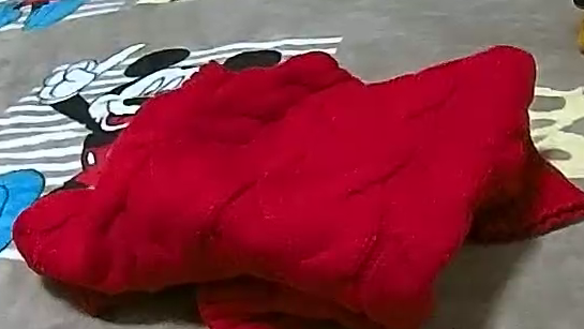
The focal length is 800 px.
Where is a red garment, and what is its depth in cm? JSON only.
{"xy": [295, 191], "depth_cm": 33.6}
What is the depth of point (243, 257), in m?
0.336
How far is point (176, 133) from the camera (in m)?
0.398
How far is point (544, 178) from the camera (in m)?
0.451
